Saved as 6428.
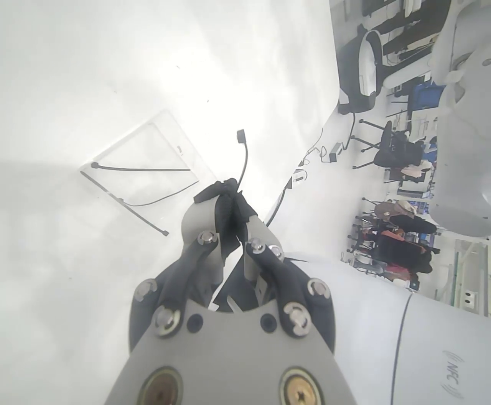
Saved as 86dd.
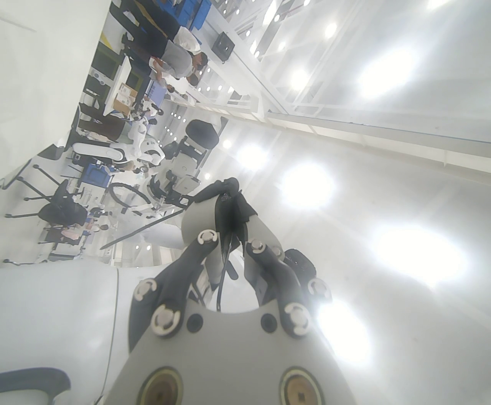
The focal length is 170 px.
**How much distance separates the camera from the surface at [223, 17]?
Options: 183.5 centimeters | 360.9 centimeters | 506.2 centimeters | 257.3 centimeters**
360.9 centimeters

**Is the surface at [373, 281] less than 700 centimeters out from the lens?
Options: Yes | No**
Yes

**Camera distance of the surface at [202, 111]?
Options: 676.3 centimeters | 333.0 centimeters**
676.3 centimeters

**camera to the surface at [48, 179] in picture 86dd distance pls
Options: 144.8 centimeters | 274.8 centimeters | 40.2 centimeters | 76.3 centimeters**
274.8 centimeters

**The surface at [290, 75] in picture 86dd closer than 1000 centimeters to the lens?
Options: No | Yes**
Yes

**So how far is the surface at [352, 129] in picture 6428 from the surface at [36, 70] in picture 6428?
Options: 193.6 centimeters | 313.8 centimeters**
313.8 centimeters

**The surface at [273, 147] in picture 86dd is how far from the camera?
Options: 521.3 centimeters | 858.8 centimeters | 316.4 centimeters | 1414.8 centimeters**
521.3 centimeters

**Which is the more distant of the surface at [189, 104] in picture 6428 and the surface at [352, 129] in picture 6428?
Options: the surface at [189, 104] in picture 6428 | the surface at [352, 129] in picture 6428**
the surface at [352, 129] in picture 6428

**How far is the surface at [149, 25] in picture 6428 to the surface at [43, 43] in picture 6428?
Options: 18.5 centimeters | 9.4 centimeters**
9.4 centimeters

